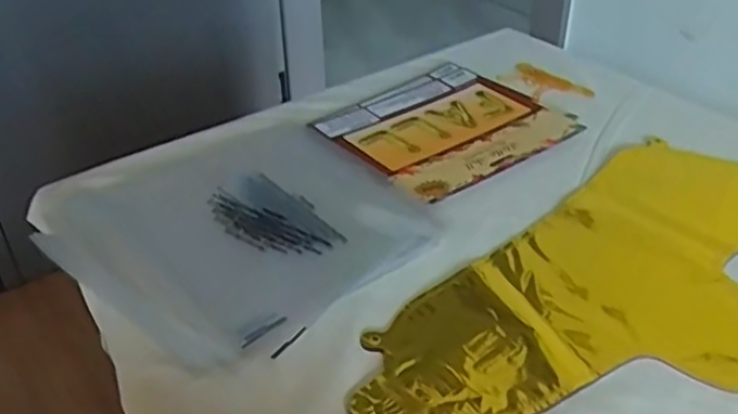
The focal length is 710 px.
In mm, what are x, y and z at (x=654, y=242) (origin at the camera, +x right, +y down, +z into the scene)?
(211, 26, 527)

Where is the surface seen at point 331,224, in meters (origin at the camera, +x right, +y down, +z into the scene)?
(-0.028, 0.013, 0.530)

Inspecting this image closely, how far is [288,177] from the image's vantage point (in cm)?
59.0

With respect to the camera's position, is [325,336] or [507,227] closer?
[325,336]

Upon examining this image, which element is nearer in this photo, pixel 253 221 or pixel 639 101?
pixel 253 221

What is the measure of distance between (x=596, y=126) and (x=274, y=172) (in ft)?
0.982

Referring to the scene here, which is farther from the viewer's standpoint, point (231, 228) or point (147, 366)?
point (231, 228)

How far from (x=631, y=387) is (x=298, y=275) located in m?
0.219

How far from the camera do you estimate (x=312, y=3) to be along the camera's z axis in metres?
2.033

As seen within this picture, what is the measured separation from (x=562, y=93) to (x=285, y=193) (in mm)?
324

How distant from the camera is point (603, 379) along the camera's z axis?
42.1 cm

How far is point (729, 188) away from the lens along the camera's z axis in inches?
23.13

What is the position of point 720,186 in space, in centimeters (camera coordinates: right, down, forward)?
(28.9, -1.7, 58.6)

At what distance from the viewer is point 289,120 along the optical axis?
2.184ft

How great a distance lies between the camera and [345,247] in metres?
0.509

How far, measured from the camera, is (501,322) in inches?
17.97

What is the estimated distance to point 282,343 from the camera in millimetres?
430

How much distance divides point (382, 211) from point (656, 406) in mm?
231

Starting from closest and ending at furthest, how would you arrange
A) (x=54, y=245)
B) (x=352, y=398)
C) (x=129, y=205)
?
(x=352, y=398), (x=54, y=245), (x=129, y=205)

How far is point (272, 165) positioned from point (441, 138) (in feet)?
0.508

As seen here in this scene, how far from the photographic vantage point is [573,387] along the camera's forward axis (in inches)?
16.38

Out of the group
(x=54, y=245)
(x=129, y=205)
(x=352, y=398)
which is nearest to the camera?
(x=352, y=398)

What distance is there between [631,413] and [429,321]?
5.22 inches
